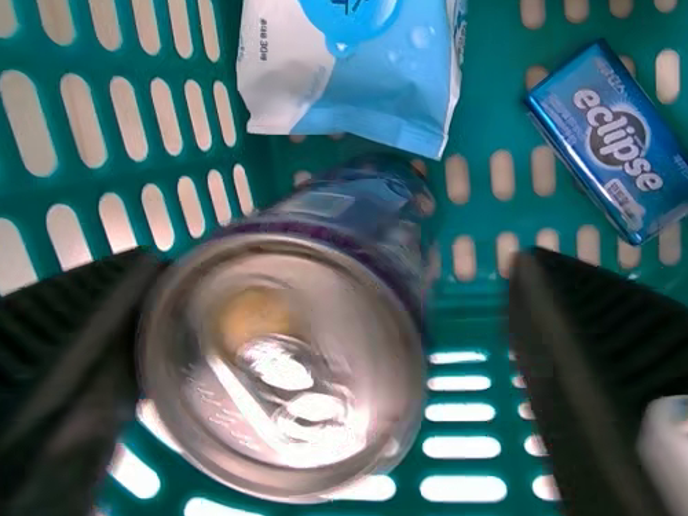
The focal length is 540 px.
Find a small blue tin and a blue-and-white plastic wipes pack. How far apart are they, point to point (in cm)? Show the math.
Small blue tin: pixel (595, 116), depth ≈ 20.8 cm
Blue-and-white plastic wipes pack: pixel (354, 24), depth ≈ 18.7 cm
Gap in the image plane ≈ 9.7 cm
Depth gap = 20.8 - 18.7 = 2.1 cm
Total distance = √(gap in the image plane² + depth gap²) = √(9.7² + 2.1²) = 9.9 cm
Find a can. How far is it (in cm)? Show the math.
Position in the image: (284, 366)
Edge pixels: (246, 220), (389, 468)
Apparent size = √((389 - 246)² + (468 - 220)²) = 286 px
Actual size ≈ 5.6 cm
Depth = focal length × actual size / apparent size = 540 × 5.6 / 286 = 10.6 cm
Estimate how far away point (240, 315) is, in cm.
10.2
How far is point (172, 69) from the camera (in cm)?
18.6
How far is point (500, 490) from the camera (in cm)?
15.8
